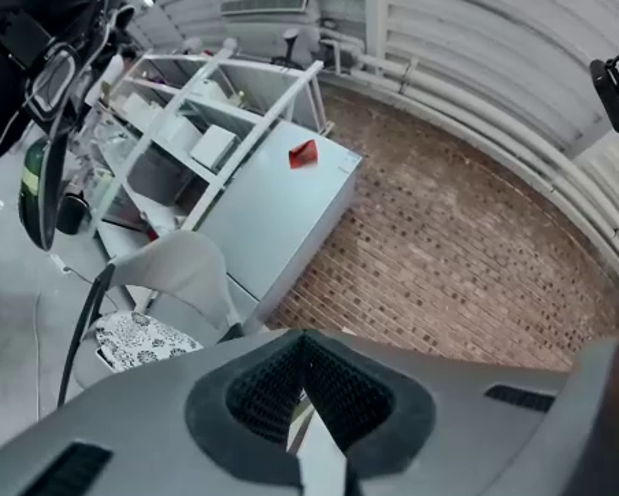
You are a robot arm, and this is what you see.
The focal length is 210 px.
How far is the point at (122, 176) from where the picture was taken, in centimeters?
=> 123.0 centimeters
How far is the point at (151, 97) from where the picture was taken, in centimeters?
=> 165.1 centimeters
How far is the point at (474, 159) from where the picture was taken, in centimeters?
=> 145.4 centimeters
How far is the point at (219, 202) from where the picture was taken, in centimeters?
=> 106.9 centimeters
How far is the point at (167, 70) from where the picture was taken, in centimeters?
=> 179.8 centimeters
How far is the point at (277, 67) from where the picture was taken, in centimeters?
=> 111.0 centimeters
